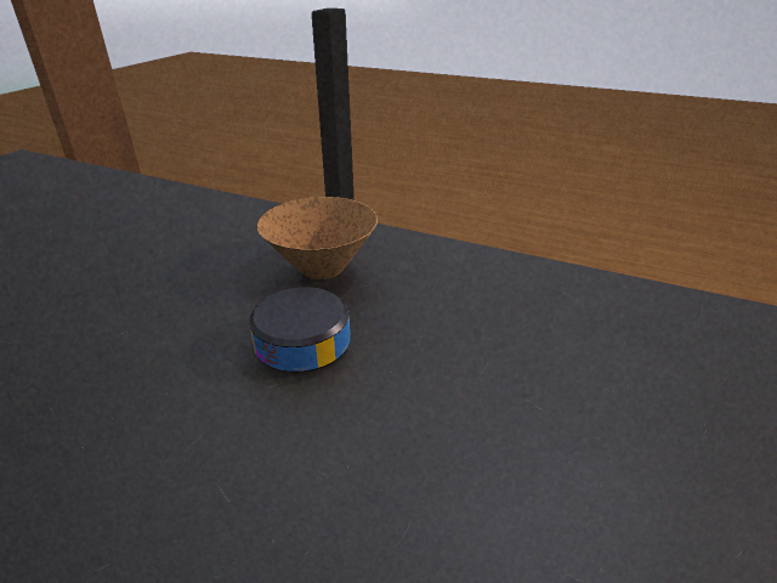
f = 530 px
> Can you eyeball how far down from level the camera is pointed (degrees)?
33 deg
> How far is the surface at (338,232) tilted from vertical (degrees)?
34 deg
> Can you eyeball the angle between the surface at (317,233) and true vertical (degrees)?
34 deg
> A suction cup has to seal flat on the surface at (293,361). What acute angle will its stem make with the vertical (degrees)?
90 deg
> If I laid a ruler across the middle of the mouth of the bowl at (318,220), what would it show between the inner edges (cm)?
12.2 cm
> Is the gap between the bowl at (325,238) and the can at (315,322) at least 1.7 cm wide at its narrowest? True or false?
True
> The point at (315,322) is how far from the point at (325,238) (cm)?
18.3 cm
